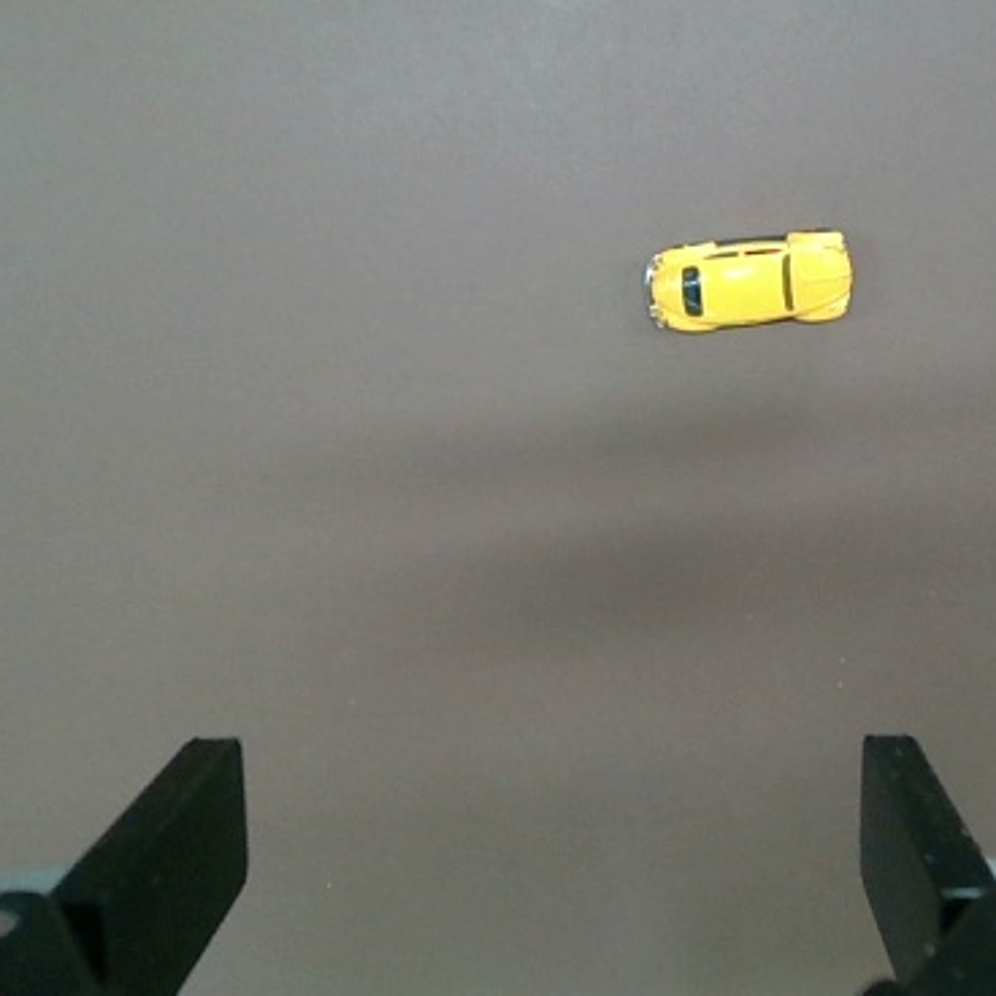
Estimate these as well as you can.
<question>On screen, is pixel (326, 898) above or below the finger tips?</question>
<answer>In the photo, pixel (326, 898) is below the finger tips.</answer>
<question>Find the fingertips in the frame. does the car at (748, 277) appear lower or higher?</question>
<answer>In the frame, the car at (748, 277) appears higher than the fingertips.</answer>
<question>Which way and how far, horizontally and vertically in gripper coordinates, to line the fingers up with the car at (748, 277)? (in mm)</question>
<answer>You'd move 75 millimetres right and 70 millimetres up.</answer>
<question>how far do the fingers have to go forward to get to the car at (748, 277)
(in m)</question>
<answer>Roughly 0.390 metres ahead of the tips.</answer>
